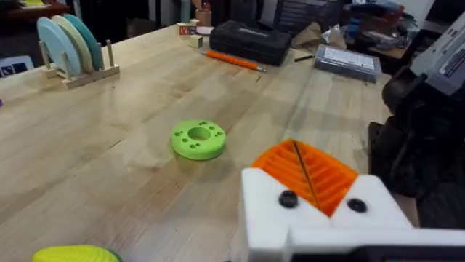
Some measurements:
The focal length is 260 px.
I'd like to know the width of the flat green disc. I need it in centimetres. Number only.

8.7

